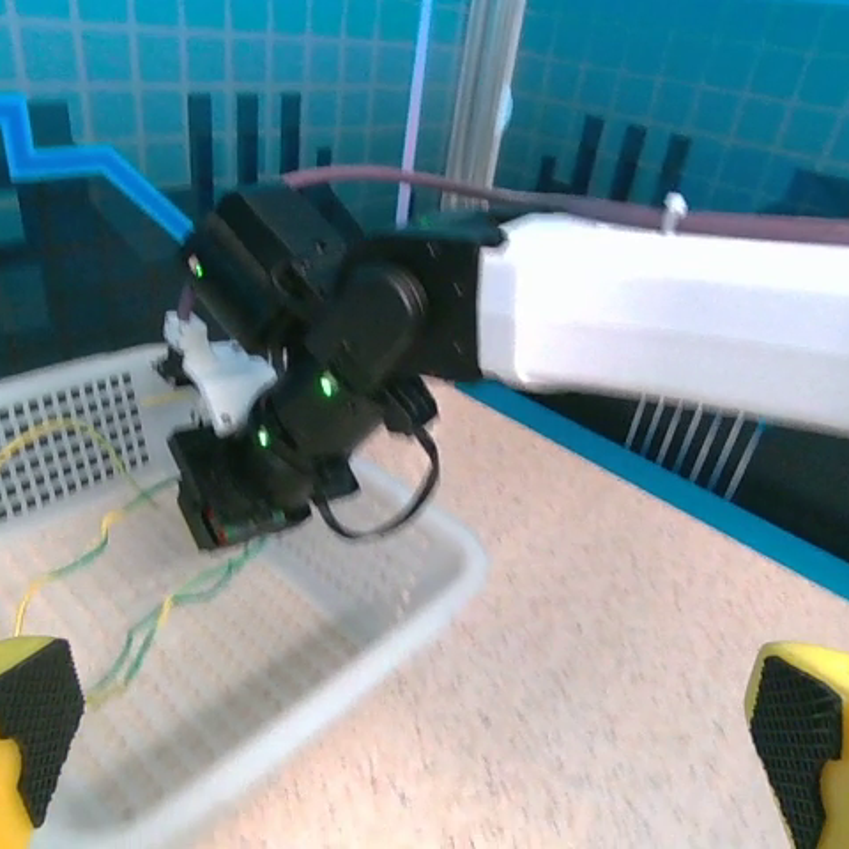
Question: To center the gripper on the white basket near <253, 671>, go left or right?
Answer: left

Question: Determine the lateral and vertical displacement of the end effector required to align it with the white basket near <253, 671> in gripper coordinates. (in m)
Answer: left: 0.095, down: 0.257

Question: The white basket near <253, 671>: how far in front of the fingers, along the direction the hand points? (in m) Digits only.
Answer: 0.240

